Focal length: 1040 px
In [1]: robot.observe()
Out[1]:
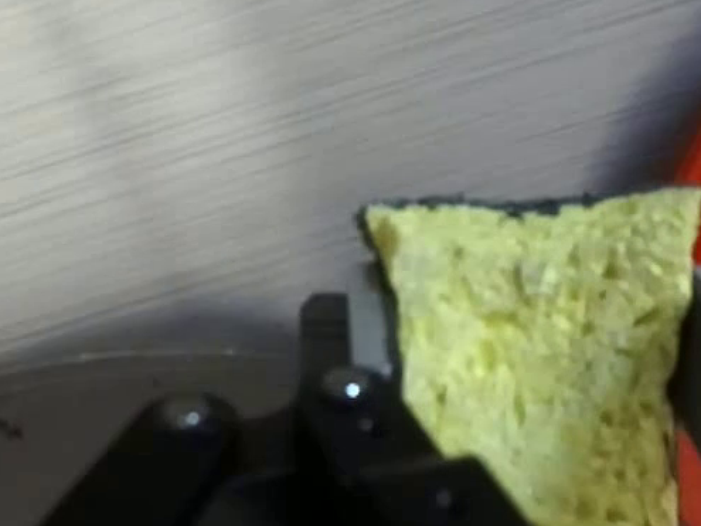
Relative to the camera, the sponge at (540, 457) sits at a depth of 16.4 cm.
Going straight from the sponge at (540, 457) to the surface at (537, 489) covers 0.5 cm.
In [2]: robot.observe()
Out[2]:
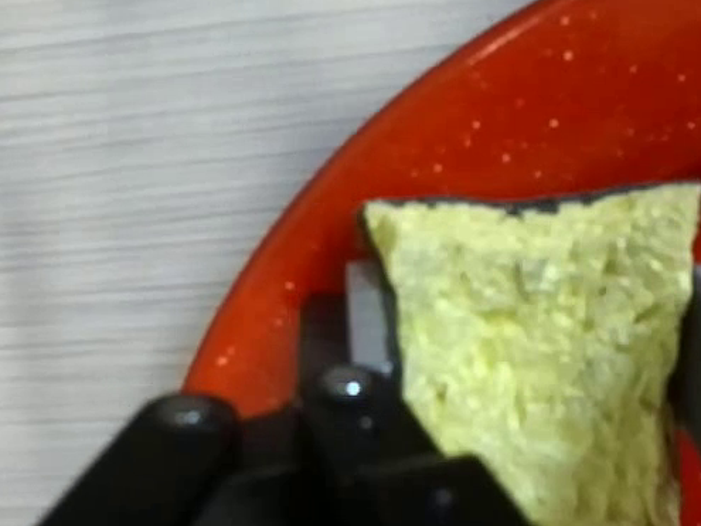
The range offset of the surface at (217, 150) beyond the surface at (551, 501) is 3.6 cm.
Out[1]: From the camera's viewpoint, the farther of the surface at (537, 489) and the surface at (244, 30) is the surface at (244, 30).
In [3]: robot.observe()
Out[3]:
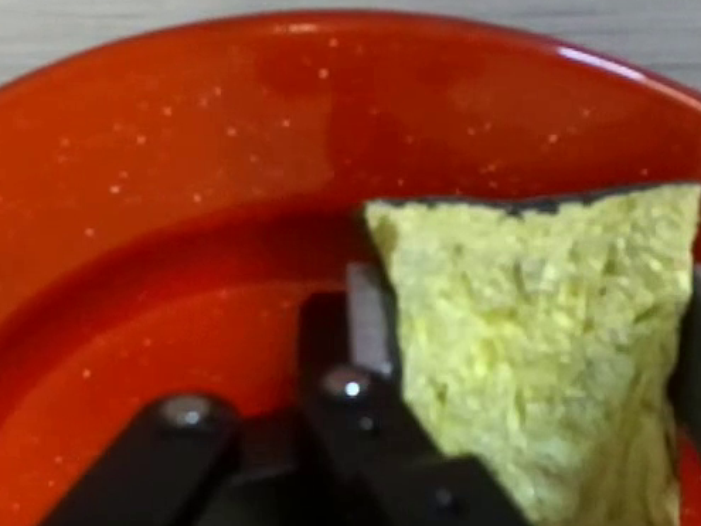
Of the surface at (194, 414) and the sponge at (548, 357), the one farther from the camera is the sponge at (548, 357).
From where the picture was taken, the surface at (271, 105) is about 16.0 cm away.
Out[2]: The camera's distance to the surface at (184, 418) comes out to 11.7 cm.
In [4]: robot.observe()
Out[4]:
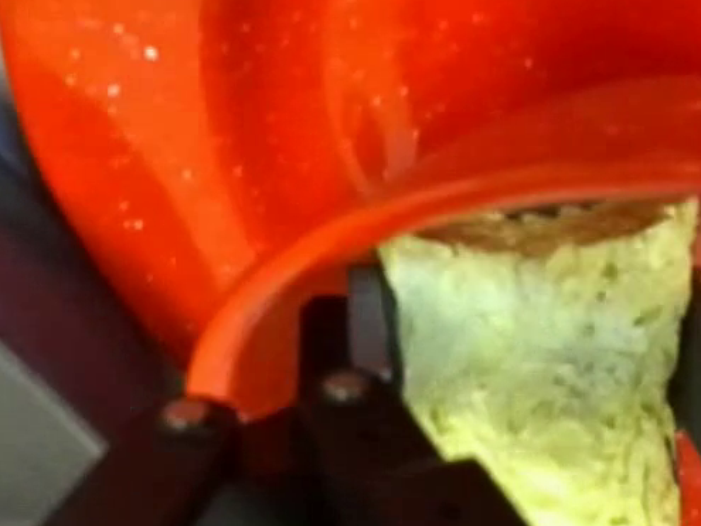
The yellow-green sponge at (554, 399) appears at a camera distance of 15.6 cm.
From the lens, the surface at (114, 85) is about 18.3 cm away.
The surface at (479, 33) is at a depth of 16.9 cm.
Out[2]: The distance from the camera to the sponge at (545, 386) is 15.5 cm.
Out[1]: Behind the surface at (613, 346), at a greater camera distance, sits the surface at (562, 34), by 8.5 cm.
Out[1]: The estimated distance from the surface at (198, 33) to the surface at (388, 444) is 15.5 cm.
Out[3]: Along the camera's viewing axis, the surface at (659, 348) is 15.6 cm out.
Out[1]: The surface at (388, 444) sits 11.6 cm from the camera.
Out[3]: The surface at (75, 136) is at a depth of 16.3 cm.
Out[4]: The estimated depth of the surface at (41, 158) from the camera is 20.2 cm.
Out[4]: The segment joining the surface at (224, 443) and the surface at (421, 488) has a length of 2.5 cm.
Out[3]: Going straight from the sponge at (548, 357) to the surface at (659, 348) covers 1.7 cm.
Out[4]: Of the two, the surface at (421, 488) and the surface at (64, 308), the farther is the surface at (64, 308).
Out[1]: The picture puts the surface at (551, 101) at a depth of 25.5 cm.
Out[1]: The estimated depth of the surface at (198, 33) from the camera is 24.5 cm.
